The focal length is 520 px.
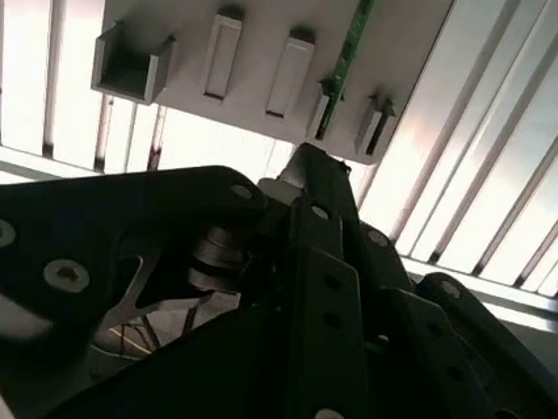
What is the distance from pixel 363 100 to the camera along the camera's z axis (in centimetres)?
35.4

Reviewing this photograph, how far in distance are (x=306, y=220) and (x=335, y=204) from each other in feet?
0.085

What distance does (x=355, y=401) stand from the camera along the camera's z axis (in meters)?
0.073

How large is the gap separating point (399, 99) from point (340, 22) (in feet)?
0.218

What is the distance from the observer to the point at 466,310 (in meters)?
0.118

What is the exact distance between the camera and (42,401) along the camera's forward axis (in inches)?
2.70

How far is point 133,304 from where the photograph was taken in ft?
0.336

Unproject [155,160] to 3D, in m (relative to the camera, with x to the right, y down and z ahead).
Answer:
(-0.095, -0.038, 0.402)

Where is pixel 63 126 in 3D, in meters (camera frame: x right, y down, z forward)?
(-0.159, -0.061, 0.384)

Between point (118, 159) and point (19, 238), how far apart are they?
0.333 m

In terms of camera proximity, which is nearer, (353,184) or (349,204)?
(349,204)

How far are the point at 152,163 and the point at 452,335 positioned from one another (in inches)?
13.26

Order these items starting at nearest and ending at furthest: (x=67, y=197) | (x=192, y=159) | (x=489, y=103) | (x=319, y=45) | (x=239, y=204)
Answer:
(x=67, y=197)
(x=239, y=204)
(x=319, y=45)
(x=489, y=103)
(x=192, y=159)

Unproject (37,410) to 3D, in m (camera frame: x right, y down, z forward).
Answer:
(-0.031, 0.026, 0.067)

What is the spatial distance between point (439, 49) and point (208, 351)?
0.313 meters

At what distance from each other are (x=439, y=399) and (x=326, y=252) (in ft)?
0.133

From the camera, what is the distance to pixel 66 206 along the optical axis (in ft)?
0.287

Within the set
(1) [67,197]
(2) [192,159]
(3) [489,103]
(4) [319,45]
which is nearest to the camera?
(1) [67,197]

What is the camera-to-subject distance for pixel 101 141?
0.393 metres

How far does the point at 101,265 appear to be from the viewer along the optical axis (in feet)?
0.263

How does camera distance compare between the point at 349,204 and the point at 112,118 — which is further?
the point at 112,118

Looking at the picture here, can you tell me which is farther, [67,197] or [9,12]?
[9,12]

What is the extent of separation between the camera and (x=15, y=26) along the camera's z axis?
346 millimetres
